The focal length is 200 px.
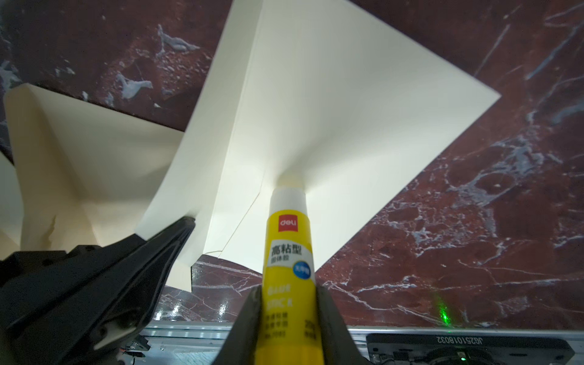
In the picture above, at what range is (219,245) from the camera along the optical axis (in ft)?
0.679

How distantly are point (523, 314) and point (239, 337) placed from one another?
0.984ft

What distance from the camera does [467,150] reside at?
125 mm

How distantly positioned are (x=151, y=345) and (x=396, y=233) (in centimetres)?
51.0

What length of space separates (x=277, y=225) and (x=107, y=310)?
93mm

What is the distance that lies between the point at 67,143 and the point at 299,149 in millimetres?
188

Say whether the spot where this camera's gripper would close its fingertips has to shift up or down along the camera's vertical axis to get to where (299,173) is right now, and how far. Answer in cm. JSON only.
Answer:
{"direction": "up", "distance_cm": 5.4}

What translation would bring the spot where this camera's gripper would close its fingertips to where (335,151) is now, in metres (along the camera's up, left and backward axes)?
(0.067, -0.031, -0.040)

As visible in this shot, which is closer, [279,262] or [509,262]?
[279,262]

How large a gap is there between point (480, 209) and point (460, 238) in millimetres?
29

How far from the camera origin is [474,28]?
0.095m

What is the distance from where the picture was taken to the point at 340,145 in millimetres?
132

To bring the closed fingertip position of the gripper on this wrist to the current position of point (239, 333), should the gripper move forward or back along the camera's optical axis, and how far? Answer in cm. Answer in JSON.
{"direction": "back", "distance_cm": 3.0}

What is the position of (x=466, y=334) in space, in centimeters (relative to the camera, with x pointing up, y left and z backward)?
(-17.0, -21.0, -24.0)

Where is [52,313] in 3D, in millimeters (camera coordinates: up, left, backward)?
(-57, 106, -93)

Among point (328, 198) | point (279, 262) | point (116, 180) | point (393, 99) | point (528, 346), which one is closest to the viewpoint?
point (279, 262)

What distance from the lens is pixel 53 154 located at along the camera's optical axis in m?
0.164

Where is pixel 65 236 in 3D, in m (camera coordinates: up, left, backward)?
(-0.049, 0.205, -0.189)

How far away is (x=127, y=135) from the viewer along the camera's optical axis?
5.98 inches

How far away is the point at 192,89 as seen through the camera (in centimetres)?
12.8

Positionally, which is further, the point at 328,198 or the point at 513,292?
the point at 513,292

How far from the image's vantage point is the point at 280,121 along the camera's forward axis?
12.9cm

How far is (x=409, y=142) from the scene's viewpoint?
127 millimetres

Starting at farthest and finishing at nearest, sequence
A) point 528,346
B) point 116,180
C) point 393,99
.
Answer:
point 528,346, point 116,180, point 393,99

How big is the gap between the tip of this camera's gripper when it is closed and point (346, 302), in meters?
0.178

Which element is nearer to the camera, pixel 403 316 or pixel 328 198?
pixel 328 198

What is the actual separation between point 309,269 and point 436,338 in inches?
10.68
